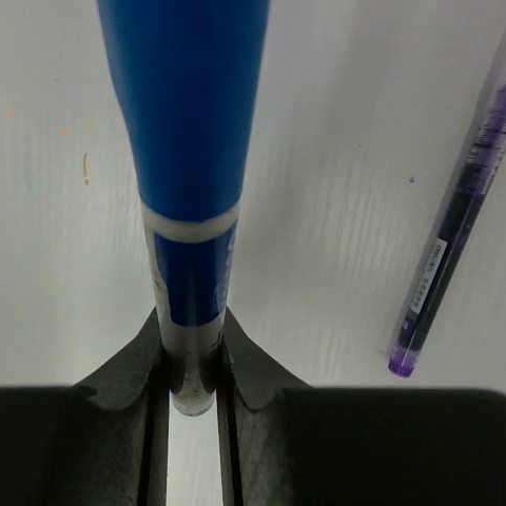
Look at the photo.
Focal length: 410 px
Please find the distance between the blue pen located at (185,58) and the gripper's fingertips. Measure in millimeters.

112

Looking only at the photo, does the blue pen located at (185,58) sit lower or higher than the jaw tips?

higher

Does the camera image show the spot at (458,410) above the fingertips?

no

